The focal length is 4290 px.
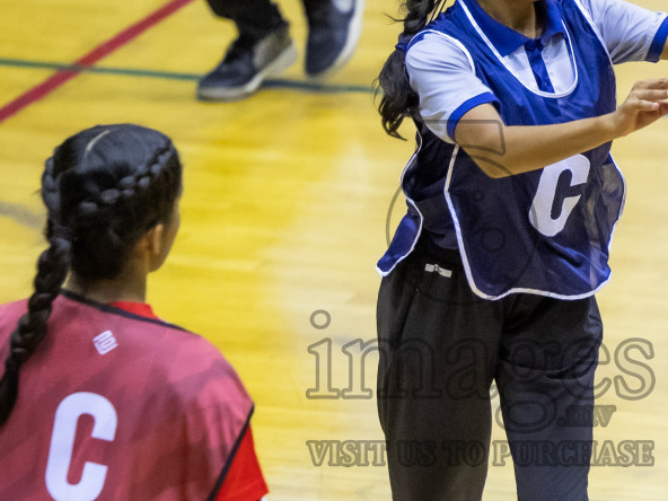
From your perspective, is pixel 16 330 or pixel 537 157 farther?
pixel 537 157

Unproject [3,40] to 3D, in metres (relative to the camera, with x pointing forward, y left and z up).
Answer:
(15.73, 1.20, 0.77)

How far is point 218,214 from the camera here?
1325 centimetres

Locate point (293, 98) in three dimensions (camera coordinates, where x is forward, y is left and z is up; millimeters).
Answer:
(15059, 140, 532)

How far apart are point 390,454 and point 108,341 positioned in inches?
92.0

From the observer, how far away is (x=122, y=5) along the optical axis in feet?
53.7

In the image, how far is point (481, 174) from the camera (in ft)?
24.6

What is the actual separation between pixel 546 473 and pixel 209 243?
5272 millimetres

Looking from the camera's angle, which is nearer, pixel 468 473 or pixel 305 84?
pixel 468 473

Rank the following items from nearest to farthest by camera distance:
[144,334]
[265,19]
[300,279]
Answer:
[144,334]
[300,279]
[265,19]

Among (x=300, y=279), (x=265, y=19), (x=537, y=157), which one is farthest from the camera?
(x=265, y=19)

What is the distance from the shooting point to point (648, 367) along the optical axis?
37.7 feet

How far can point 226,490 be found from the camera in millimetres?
5744

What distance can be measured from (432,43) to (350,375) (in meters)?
4.24

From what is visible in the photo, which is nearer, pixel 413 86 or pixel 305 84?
pixel 413 86

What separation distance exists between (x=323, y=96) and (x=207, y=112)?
0.54 m

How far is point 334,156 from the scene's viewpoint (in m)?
14.1

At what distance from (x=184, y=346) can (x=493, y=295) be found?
6.00 ft

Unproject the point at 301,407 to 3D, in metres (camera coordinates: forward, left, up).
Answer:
(11.16, 0.08, -0.41)

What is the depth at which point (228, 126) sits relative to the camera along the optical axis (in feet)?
47.8

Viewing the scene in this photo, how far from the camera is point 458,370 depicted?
771cm

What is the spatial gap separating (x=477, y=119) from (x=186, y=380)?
157 cm

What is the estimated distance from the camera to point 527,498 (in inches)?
304
